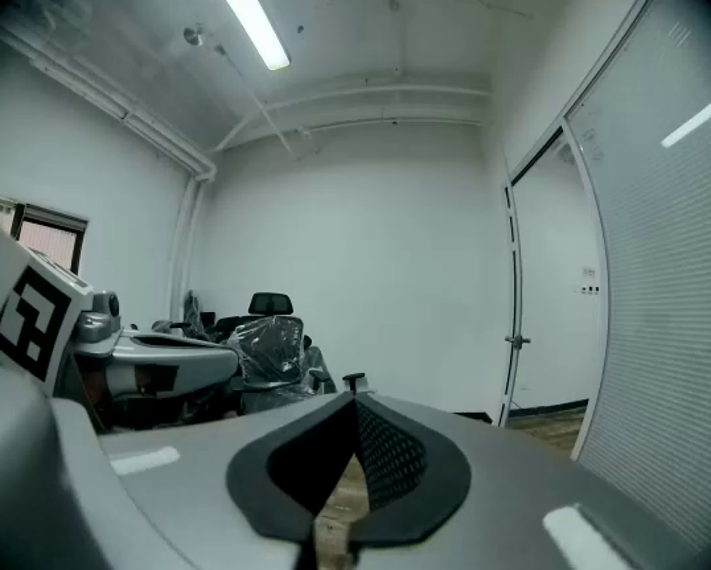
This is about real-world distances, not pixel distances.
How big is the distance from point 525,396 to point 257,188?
3309 millimetres

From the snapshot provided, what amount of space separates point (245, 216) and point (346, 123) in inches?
60.04

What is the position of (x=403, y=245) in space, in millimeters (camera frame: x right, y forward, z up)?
(436, 1767, 363)

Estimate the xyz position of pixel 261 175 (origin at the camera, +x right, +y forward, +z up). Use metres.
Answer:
(-1.159, 2.186, 1.363)

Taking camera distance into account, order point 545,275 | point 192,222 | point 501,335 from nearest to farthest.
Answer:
point 545,275, point 501,335, point 192,222

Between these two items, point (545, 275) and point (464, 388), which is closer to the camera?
point (545, 275)

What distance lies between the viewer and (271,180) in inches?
84.20

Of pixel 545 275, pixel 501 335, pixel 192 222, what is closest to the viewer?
pixel 545 275

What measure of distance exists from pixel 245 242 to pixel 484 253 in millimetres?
2454

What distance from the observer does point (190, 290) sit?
77.06 inches

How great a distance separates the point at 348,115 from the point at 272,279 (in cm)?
190.2

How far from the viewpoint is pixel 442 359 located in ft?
5.148

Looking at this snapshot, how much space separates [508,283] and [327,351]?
174.5 cm

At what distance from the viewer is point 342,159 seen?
78.82 inches

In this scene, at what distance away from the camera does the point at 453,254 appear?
1.664 metres

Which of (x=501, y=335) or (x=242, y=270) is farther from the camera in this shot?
(x=242, y=270)

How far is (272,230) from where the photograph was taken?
2035mm

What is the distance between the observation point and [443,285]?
5.417 feet

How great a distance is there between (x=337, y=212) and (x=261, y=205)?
947mm

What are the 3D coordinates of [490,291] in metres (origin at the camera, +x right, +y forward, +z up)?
(1.179, 1.534, -0.044)

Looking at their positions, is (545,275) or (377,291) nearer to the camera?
(545,275)

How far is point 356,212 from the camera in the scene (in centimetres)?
189.1

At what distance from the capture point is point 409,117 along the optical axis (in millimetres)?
1754
